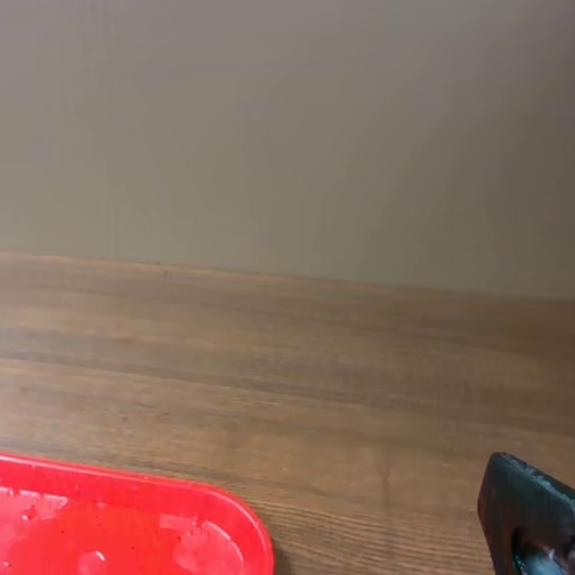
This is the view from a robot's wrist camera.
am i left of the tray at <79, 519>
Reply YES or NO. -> NO
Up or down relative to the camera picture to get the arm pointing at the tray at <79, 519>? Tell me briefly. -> Down, in the image.
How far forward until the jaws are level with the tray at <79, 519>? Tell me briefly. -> I'd say 0.142m.
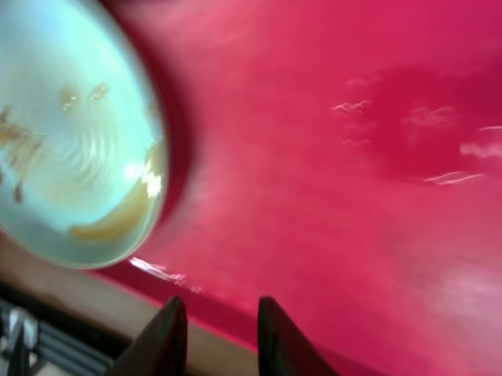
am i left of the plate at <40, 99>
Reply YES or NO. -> NO
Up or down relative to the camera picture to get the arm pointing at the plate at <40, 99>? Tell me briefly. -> Up, in the image.
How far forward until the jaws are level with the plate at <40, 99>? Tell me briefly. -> I'd say 0.148m.
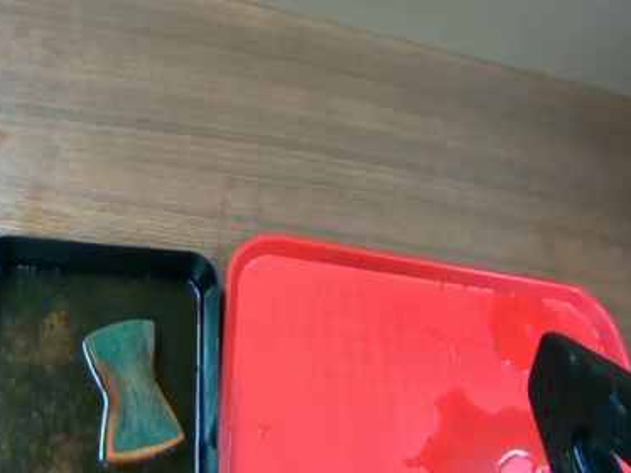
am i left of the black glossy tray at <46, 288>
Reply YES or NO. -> NO
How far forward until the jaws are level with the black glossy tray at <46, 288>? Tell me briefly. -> I'd say 0.278m.
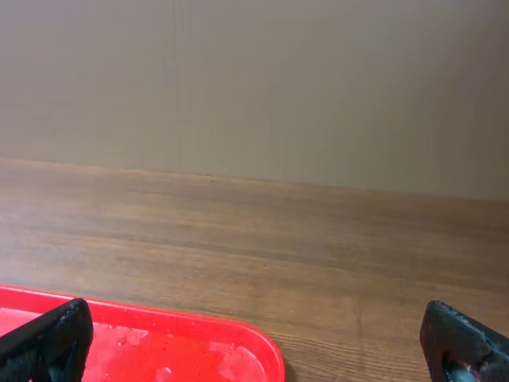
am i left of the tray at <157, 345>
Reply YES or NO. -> NO
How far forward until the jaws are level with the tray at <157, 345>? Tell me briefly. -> I'd say 0.142m.
